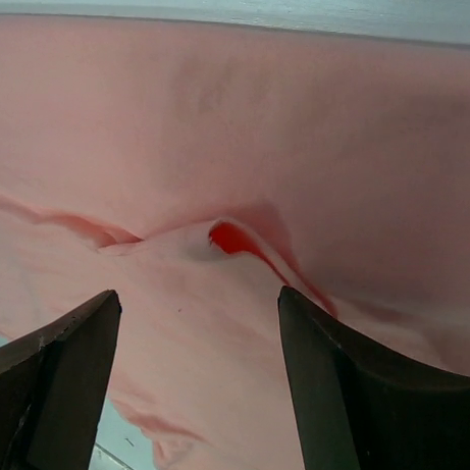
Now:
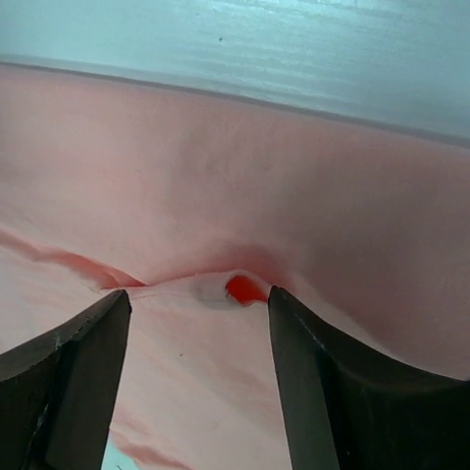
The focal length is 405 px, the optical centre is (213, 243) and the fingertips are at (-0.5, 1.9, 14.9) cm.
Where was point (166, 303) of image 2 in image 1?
[161, 256]
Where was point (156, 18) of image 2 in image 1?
out of view
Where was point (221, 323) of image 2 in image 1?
[215, 275]
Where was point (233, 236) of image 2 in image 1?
[227, 179]
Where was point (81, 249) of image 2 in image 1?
[78, 208]
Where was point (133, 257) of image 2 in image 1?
[128, 211]
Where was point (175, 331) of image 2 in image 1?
[172, 286]
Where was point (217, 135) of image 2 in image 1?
[208, 65]
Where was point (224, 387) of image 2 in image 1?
[225, 343]
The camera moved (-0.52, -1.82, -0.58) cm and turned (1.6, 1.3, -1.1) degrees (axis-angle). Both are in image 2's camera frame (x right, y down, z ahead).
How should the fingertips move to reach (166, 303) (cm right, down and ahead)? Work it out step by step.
Match in image 1: (161, 256)
Lens distortion: small
With the camera's turn undone = (161, 256) rotated by (-1.6, -1.3, 1.1) degrees = (151, 266)
Shift in y = 266 - 303 = -37 px
Pixels from centre = 266 - 243 = 23 px
Depth = (focal length · move down - pixels from centre · move ahead) / shift = (405 · (-1.82) - 23 · (-0.58)) / (-37) = (-737.1 - (-13.34)) / (-37) = -723.76 / (-37) = 19.6 cm
Right of the camera = (x - centre x) · depth / focal length = (166 - 213) · 19.6 / 405 = -2.3 cm
Down from the camera = (y - centre y) · depth / focal length = (303 - 243) · 19.6 / 405 = 2.9 cm
Offset = (right, down, depth) - fingertips = (-2.3, 2.9, 19.6) - (-0.5, 1.9, 14.9) = (-1.8, 1.0, 4.7) cm
Would the fingertips close on that exact spot? no
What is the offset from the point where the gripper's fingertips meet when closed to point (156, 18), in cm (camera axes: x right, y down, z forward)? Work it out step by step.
Match in image 1: out of view, so can't triangulate
Depth ≈ 14.2 cm
Right of the camera = (x - centre x) · depth / focal length = (156 - 213) · 14.2 / 405 = -2.0 cm
Down from the camera = (y - centre y) · depth / focal length = (18 - 243) · 14.2 / 405 = -7.9 cm
Offset = (right, down, depth) - fingertips = (-2.0, -7.9, 14.2) - (-0.5, 1.9, 14.9) = (-1.5, -9.8, -0.7) cm
Would the fingertips close on that exact spot? no
